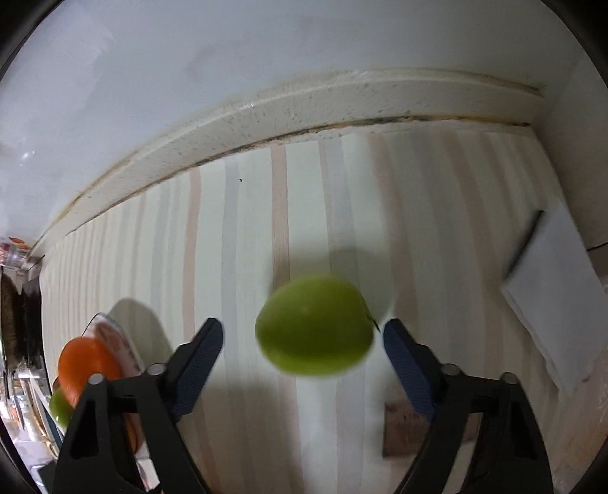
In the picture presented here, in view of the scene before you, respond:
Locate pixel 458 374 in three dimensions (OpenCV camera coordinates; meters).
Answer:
(0.056, 0.041, 0.063)

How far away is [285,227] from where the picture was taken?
16.4cm

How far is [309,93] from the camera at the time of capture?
13.8 cm

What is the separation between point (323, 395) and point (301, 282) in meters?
0.083

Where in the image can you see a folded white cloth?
[558,289]

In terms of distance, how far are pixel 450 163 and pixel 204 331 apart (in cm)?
19.2

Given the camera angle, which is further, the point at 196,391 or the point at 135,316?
the point at 135,316

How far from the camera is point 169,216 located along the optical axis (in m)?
0.198

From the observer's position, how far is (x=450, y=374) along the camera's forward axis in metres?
0.063

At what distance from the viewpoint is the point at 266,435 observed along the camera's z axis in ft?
0.450

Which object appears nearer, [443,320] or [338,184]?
[443,320]

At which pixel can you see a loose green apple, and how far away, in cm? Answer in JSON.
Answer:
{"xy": [315, 327], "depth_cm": 9.8}

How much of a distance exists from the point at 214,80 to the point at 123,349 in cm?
25.6

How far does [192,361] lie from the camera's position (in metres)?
0.075

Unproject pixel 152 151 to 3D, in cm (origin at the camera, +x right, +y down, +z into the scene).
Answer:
(-14.0, -10.0, 16.9)

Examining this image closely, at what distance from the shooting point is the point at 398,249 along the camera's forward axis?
14.2cm

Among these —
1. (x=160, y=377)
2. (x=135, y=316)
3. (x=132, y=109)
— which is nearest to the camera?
(x=160, y=377)

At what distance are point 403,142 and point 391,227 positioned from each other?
0.238ft

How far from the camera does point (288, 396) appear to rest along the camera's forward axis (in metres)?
0.141
